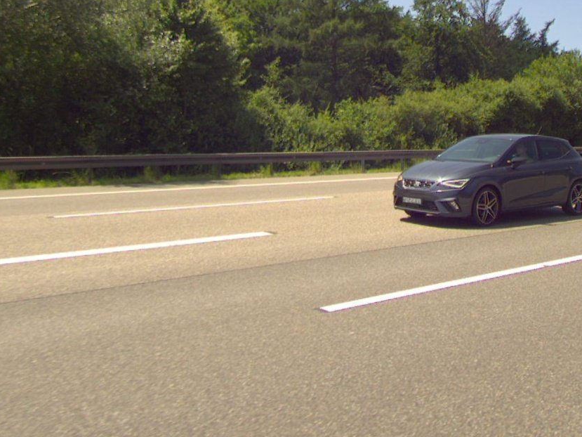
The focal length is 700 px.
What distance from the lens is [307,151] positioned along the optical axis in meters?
28.0

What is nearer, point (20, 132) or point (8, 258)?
point (8, 258)

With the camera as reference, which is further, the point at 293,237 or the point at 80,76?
the point at 80,76

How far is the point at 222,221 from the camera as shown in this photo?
11.5m

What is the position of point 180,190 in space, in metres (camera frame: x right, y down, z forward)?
(-2.63, -0.68, 17.16)

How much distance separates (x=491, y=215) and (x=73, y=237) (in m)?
6.28

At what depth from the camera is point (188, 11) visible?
25189 mm

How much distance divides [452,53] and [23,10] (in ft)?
143

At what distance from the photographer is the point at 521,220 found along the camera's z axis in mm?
11446

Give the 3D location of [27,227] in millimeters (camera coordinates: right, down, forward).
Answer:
(-3898, 99, 10827)

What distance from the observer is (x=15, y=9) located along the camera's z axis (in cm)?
2109

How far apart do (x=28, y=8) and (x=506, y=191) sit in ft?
57.1

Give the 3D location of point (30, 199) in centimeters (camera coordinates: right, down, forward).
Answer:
(-535, -42, 1495)

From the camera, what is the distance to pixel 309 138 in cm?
2985

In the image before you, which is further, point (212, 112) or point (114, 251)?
point (212, 112)

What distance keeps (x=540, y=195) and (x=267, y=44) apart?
153 feet

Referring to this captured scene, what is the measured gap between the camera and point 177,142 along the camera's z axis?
2609 cm

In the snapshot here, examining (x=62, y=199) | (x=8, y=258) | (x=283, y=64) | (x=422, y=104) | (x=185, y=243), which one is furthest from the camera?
(x=283, y=64)

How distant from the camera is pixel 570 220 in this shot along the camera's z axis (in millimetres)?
11422

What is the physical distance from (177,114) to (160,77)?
4.78 feet

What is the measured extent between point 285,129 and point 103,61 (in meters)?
8.00

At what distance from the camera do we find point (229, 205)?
1372 cm

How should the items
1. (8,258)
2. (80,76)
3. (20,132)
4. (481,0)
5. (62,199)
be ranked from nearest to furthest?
(8,258) → (62,199) → (20,132) → (80,76) → (481,0)
